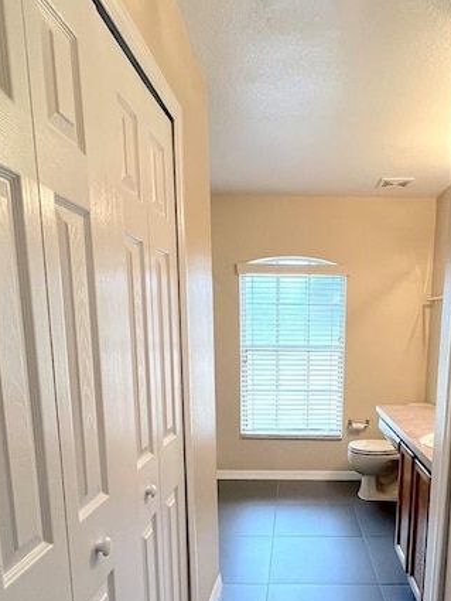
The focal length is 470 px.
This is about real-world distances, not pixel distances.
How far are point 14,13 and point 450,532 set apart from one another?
72.9 inches

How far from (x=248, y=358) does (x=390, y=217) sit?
5.98 feet

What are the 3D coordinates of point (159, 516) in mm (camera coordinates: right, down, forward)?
(-224, 740, 1540)

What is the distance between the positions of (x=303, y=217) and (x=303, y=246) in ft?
0.84

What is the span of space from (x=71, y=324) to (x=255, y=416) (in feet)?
12.0

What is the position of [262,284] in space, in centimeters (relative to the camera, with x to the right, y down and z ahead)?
(38, -9, 457)

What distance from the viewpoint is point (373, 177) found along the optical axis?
12.7 feet

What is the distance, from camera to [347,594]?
7.32ft

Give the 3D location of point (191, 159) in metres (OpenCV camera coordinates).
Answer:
(-0.11, -0.53, 2.21)

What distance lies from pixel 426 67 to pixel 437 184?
6.22 ft

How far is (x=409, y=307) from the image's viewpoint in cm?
430

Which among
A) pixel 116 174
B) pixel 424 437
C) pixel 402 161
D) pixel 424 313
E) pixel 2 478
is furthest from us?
pixel 424 313

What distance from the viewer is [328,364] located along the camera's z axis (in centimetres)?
441

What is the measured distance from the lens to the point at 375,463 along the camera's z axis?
11.7 feet

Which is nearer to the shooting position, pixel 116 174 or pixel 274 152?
pixel 116 174

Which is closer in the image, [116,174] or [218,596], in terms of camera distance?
[116,174]

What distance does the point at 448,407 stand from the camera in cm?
164

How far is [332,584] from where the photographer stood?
234 cm

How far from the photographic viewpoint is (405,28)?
2.00 meters

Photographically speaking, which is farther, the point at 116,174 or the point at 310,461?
the point at 310,461

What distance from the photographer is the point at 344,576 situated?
2.43 m

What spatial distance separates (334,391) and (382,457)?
0.96 meters

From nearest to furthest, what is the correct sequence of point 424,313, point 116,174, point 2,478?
point 2,478, point 116,174, point 424,313
